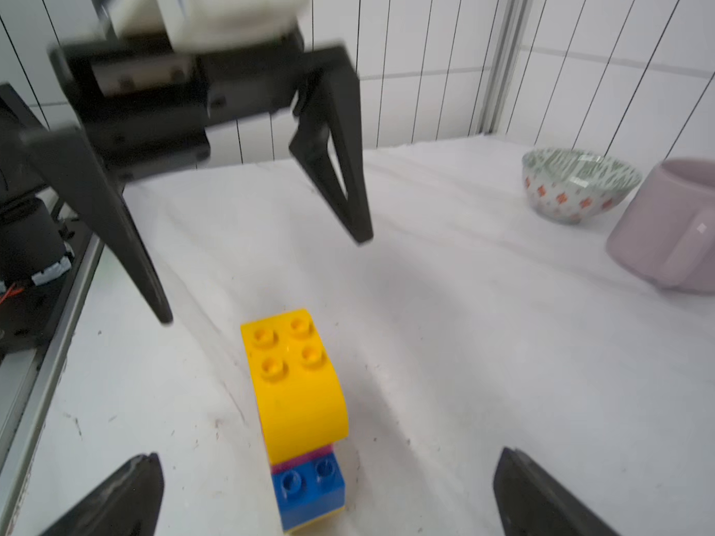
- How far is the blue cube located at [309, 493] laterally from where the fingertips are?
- 0.8 cm left.
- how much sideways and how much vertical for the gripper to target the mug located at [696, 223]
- 29.1 cm right, 0.1 cm up.
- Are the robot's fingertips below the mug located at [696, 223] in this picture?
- Yes.
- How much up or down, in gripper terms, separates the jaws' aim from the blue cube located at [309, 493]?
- 6.6 cm down.
